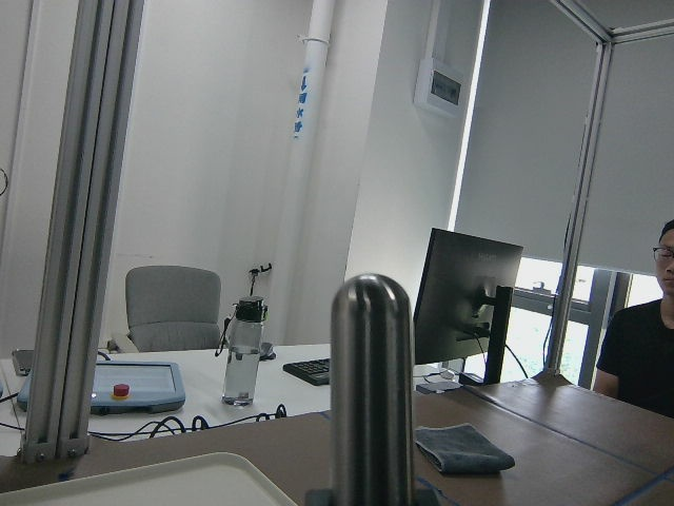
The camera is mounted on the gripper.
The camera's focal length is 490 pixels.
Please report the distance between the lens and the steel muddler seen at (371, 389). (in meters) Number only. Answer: 0.11
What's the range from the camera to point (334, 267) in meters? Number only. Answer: 2.56
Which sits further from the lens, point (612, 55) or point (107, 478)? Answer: point (612, 55)
